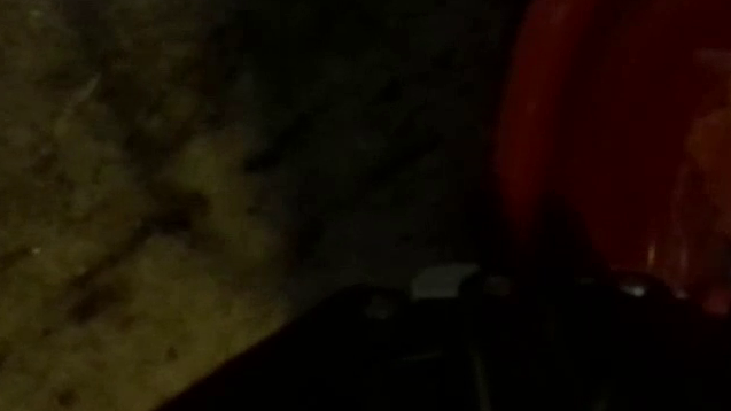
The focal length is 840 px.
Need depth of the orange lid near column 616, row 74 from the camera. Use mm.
That's 173mm.

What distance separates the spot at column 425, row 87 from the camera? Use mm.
Somewhere near 164mm.

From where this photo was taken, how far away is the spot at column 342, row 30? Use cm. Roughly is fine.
It's roughly 16cm from the lens.

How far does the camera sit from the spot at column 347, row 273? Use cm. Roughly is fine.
It's roughly 18cm from the lens.

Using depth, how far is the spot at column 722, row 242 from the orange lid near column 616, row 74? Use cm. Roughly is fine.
About 5cm, straight-line.

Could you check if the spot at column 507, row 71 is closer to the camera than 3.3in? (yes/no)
no

